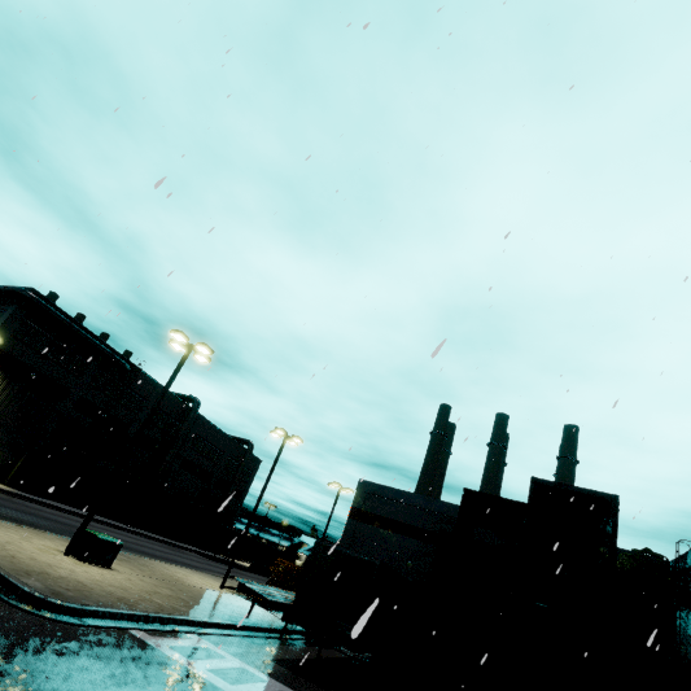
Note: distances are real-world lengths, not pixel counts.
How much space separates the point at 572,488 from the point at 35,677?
1430 cm

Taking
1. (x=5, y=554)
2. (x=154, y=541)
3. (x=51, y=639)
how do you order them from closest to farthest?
(x=51, y=639)
(x=5, y=554)
(x=154, y=541)

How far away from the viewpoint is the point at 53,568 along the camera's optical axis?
1258cm

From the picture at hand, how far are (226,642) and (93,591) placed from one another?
15.1 feet

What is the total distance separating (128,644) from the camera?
30.8ft

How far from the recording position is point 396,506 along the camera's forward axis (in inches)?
1331

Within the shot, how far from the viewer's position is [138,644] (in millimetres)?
9642

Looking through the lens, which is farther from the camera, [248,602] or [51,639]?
[248,602]

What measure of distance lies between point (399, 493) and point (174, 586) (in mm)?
20245

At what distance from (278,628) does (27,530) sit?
11716 mm

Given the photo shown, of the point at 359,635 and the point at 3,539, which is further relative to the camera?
the point at 3,539

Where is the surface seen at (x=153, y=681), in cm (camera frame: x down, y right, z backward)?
(685, -390, -793)

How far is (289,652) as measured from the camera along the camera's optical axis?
50.6 feet

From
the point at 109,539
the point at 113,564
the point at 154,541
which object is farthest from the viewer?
the point at 154,541

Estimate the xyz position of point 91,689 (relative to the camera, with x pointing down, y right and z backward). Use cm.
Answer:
(590, -434, -666)

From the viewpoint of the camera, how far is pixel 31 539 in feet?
51.4

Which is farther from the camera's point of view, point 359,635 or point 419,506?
point 419,506

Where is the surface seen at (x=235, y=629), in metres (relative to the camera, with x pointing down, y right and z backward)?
(10.90, -4.21, -15.09)

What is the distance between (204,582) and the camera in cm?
2311

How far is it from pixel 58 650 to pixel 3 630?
43.1 inches

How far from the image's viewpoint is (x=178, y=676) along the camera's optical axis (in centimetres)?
870

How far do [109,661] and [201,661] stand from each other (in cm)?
305

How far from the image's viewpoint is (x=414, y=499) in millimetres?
33394
